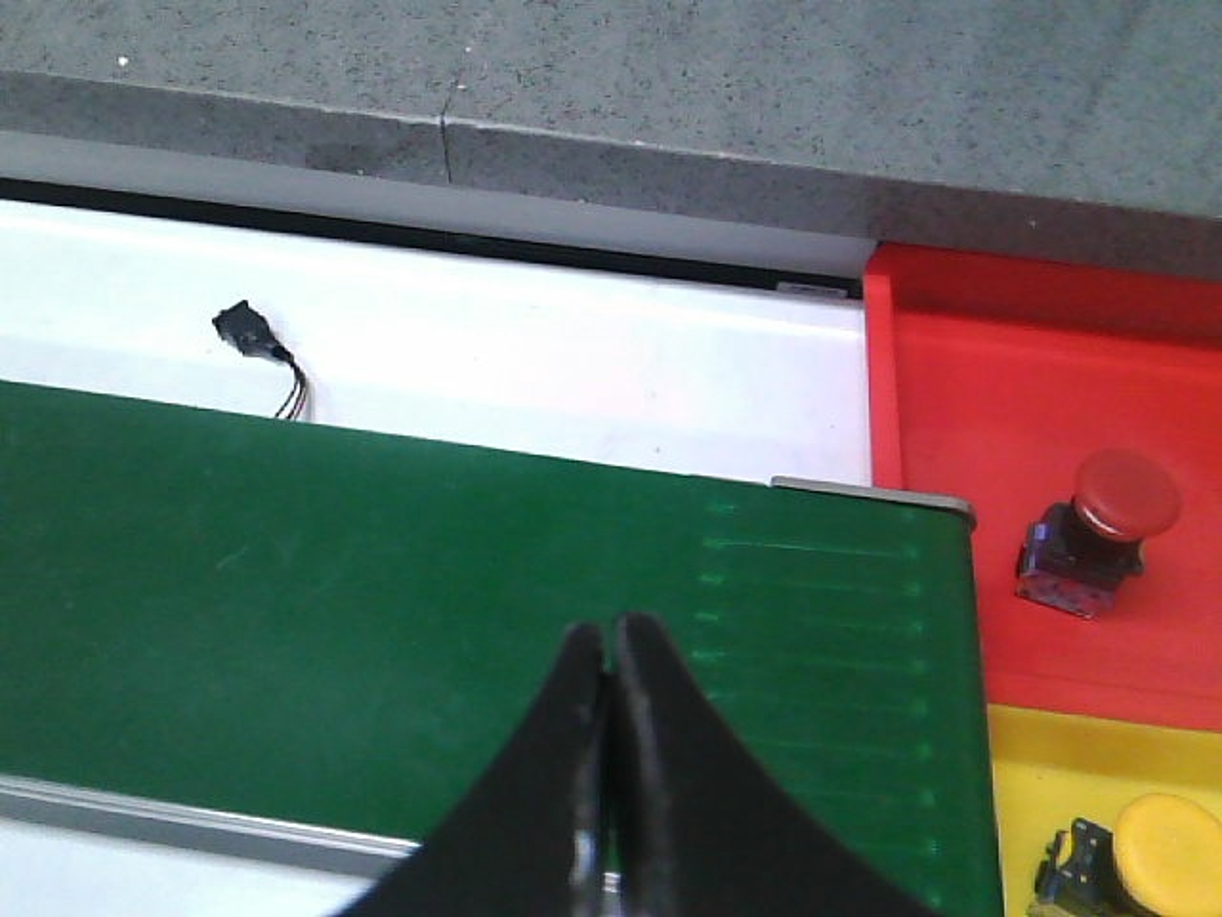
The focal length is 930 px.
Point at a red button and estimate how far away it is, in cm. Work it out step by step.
Location: (1127, 497)
Edge pixels: (1128, 451), (1128, 541)
Size in the image = 541 − 451 = 90 px
Physical size ≈ 3.6 cm
Depth = focal length × physical size / size in the image = 930 × 3.6 / 90 = 37.2 cm
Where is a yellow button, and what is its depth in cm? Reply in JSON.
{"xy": [1165, 839], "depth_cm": 28.4}
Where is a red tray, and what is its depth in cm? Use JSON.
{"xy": [1012, 367], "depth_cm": 48.7}
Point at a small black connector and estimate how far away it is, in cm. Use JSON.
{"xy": [239, 325], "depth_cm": 48.2}
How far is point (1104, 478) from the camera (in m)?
0.359
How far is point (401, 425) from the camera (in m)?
0.458
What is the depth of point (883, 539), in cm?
35.0
